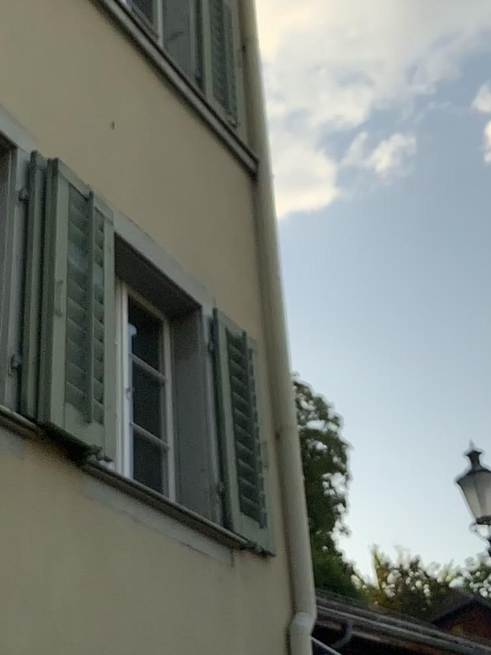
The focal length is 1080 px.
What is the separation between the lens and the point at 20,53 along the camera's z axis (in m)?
4.63

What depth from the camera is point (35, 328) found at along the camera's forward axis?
161 inches

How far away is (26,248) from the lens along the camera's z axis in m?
4.22

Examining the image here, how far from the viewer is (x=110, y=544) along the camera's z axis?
4271 millimetres

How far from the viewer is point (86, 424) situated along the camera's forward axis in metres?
4.22

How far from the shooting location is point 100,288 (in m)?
4.55

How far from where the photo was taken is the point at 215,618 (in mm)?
4889

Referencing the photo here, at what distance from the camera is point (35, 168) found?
437cm
